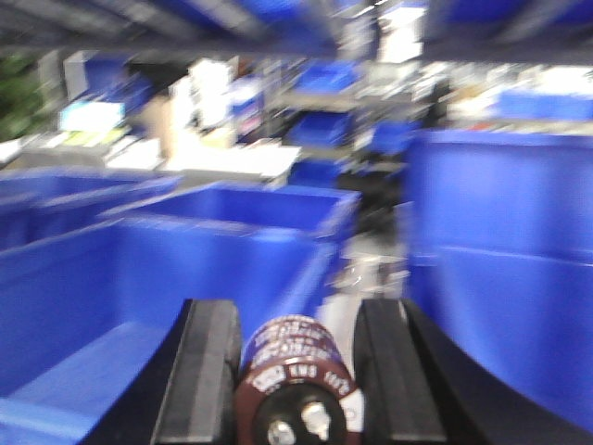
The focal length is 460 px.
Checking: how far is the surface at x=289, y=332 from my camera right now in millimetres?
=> 118
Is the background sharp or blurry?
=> Blurry
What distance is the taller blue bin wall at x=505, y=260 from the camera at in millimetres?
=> 567
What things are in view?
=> Blue bins, shelving, black gripper fingers and a rounded dark item
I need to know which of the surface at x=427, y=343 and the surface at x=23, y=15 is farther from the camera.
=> surface at x=23, y=15
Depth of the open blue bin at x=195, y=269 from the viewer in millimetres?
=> 646
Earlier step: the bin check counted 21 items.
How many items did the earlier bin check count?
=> 21 items
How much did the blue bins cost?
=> Can't tell from the photo
